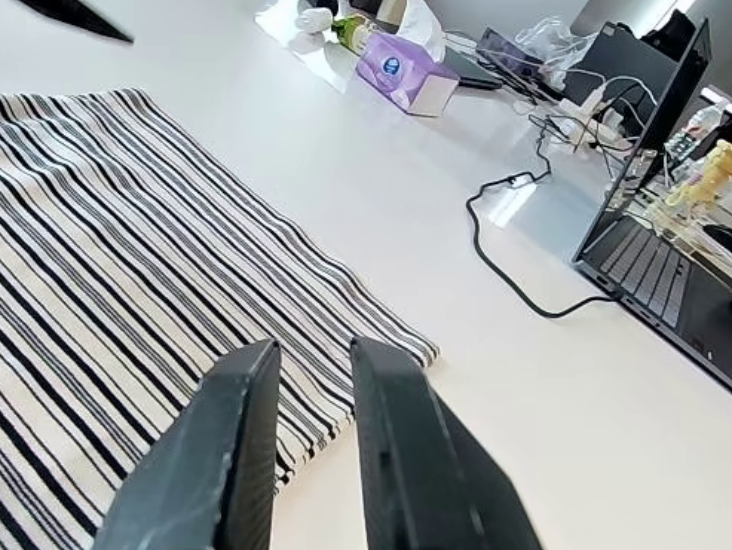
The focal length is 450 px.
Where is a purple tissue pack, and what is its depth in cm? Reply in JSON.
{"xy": [398, 66], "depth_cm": 65.4}
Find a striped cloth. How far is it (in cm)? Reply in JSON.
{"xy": [58, 259], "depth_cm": 24.4}
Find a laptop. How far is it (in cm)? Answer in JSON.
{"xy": [661, 284], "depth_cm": 59.6}
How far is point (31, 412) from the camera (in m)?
0.19
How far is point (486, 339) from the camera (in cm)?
36.5
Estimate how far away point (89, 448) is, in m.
0.19
